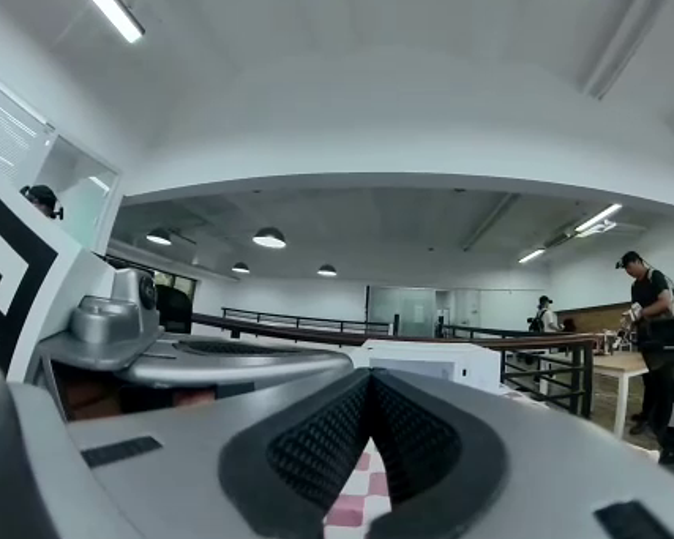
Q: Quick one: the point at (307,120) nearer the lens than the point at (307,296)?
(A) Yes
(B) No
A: A
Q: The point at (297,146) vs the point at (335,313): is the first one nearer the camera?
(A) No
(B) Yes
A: B
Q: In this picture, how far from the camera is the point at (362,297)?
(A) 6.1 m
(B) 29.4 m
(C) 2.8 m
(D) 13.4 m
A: A
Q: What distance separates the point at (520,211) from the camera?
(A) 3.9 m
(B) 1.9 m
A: A
